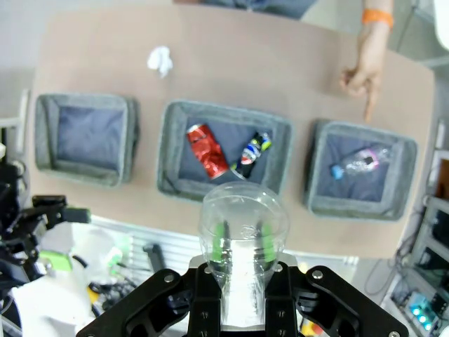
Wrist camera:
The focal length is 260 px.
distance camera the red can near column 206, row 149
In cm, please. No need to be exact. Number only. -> 58
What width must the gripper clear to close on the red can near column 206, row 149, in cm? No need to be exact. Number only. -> 6
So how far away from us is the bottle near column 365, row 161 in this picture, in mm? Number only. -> 555
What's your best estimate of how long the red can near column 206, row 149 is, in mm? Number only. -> 128
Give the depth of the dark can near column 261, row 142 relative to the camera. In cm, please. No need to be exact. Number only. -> 56
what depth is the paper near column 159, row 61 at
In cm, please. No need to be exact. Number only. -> 55
